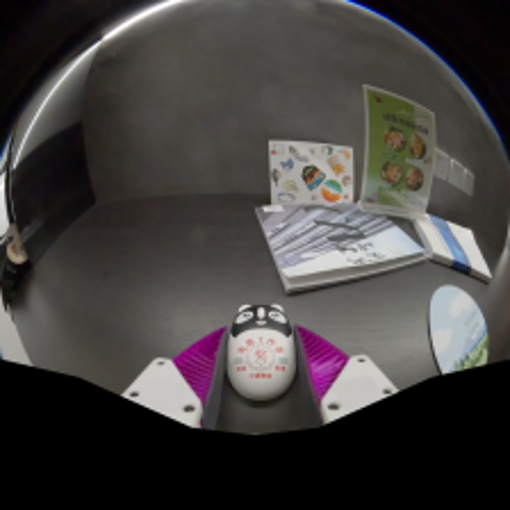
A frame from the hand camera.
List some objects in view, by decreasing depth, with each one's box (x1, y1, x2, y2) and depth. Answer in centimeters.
1. white sticker sheet: [269, 141, 355, 205], 42.0 cm
2. gray hardcover book: [255, 205, 426, 294], 30.3 cm

